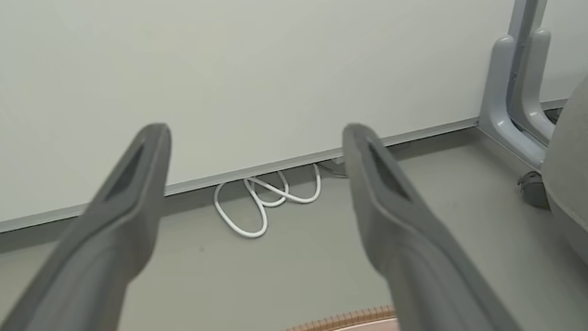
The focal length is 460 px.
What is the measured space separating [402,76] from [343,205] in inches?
9.59

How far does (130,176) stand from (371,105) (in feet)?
2.334

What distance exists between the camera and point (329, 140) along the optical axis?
31.04 inches

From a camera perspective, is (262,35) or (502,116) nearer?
(262,35)

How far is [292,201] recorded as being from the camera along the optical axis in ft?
2.703

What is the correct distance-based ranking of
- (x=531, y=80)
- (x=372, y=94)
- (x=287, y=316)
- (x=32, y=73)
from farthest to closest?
(x=531, y=80) > (x=372, y=94) > (x=287, y=316) > (x=32, y=73)

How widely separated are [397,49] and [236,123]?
28.3 centimetres

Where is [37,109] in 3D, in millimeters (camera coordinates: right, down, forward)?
(-352, -76, 598)

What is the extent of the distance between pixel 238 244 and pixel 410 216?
0.694 meters

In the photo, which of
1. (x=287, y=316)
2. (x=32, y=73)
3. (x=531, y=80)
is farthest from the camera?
(x=531, y=80)

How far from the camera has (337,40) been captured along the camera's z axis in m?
0.679

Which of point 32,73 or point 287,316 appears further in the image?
point 287,316

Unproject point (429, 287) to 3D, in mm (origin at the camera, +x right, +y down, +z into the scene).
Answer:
(19, 17, 67)

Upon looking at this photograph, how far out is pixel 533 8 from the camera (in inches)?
30.03

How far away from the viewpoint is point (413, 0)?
679mm

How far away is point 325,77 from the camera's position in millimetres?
711

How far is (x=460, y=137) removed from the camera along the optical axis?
95.9 centimetres

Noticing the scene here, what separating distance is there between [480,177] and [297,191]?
337 millimetres

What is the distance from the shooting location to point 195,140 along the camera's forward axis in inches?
27.80

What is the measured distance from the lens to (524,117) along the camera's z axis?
2.875ft

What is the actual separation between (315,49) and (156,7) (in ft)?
0.792

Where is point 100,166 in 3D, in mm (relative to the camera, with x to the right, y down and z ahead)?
(-294, 2, 681)

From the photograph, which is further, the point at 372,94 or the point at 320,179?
the point at 320,179
